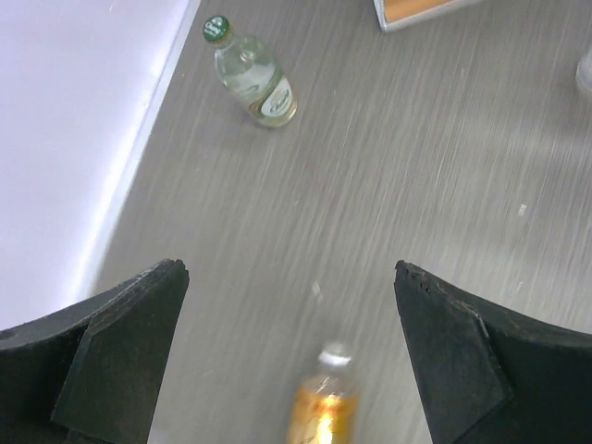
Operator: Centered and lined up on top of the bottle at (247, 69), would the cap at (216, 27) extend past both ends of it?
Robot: no
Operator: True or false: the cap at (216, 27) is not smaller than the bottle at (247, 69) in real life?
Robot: false
